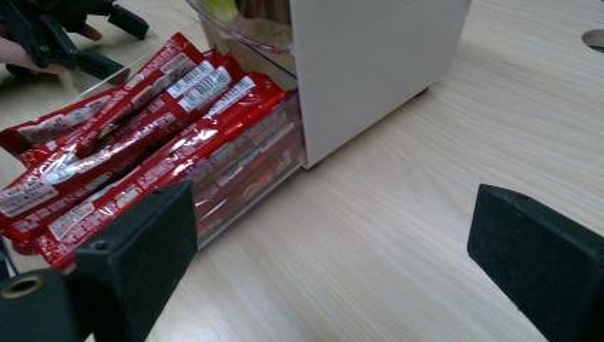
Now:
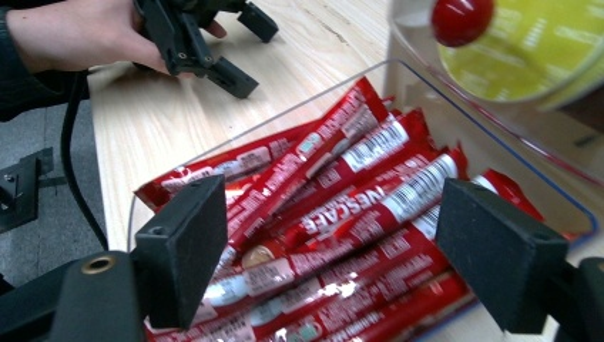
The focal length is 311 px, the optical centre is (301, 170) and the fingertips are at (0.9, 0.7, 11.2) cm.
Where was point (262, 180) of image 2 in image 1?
[99, 111]
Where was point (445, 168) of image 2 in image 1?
[219, 74]
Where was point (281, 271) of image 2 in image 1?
[101, 153]
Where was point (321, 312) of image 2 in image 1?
[140, 180]
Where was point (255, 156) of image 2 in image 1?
[102, 102]
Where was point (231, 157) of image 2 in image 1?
[80, 106]
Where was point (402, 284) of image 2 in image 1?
[193, 149]
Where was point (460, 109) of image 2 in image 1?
[245, 43]
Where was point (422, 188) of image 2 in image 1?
[203, 89]
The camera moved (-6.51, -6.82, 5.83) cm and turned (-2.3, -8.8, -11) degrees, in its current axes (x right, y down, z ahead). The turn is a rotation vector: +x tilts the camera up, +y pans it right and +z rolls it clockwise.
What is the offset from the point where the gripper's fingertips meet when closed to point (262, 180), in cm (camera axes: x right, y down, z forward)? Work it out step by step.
Same point in image 1: (99, 111)
Lens distortion: small
With the camera's turn undone = (99, 111) rotated by (2.3, 8.8, 11) degrees = (174, 72)
Shift in y = 72 − 180 = -108 px
Pixels from centre = 72 − 170 = -98 px
Depth = (focal length × move down − pixels from centre × move ahead) ÷ shift = (311 × (-6.82) − (-98) × 5.83) ÷ (-108) = (-2121.02 − (-571.34)) ÷ (-108) = -1549.68 ÷ (-108) = 14.3 cm
Right of the camera = (x − centre x) × depth ÷ focal length = (262 − 301) × 14.3 ÷ 311 = -1.8 cm
Down from the camera = (y − centre y) × depth ÷ focal length = (180 − 170) × 14.3 ÷ 311 = 0.5 cm
From the fingertips = (right, down, depth) − fingertips = (-1.8, 0.5, 14.3) − (0.9, 0.7, 11.2) = (-2.7, -0.2, 3.1) cm
Is that point where the fingertips would close? no
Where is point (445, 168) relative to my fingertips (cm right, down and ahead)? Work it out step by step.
Same point in image 1: (219, 74)
Lens distortion: small
With the camera's turn undone = (219, 74) rotated by (2.3, 8.8, 11) degrees = (288, 53)
Shift in x = 288 − 445 = -157 px
Pixels from centre = 288 − 301 = -13 px
Depth = (focal length × move right − pixels from centre × move ahead) ÷ shift = (311 × (-6.51) − (-13) × 5.83) ÷ (-157) = (-2024.61 − (-75.79)) ÷ (-157) = -1948.82 ÷ (-157) = 12.4 cm
Right of the camera = (x − centre x) × depth ÷ focal length = (445 − 301) × 12.4 ÷ 311 = 5.7 cm
Down from the camera = (y − centre y) × depth ÷ focal length = (168 − 170) × 12.4 ÷ 311 = -0.1 cm
From the fingertips = (right, down, depth) − fingertips = (5.7, -0.1, 12.4) − (0.9, 0.7, 11.2) = (4.8, -0.8, 1.2) cm
Is that point where the fingertips would close? maybe
